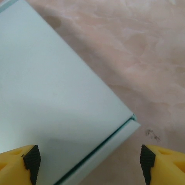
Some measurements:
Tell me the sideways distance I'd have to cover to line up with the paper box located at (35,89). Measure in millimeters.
left by 39
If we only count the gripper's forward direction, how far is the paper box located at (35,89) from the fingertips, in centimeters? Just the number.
3.1
